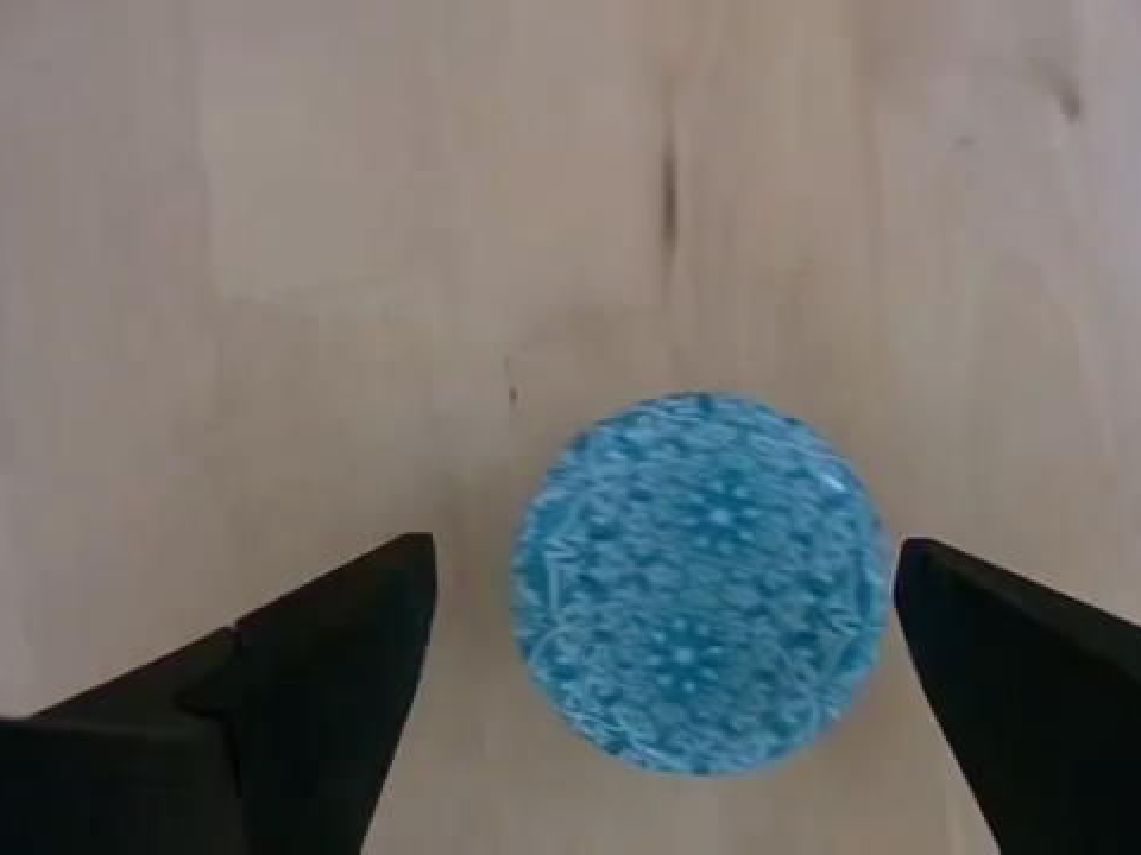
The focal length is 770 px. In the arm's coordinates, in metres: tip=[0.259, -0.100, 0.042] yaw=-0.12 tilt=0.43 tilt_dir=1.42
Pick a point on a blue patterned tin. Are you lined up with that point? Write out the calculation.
Blue patterned tin: at (697, 578)
Spot straight below the gripper: (652, 559)
Error right in the image ≈ 0.007 m
Error up in the image ≈ -0.003 m
Image right, in the arm's axes = (cos(yaw), sin(yaw)) = (cos(-0.12), sin(-0.12)) = (0.993, -0.120)
Image up, in the arm's axes = (-sin(yaw), cos(yaw)) = (0.120, 0.993)
Move = error right · image right + error up · image up = 0.007 · (0.993, -0.120) + (-0.003) · (0.120, 0.993) = (0.007, -0.004) m
New position = tip + move = (0.259, -0.100) + (0.007, -0.004) = (0.266, -0.104) m
Length of the move = √(0.007² + (-0.004)²) = 0.008 m
Lined up (within 0.02 m)? 0.008 < 0.02, so yes
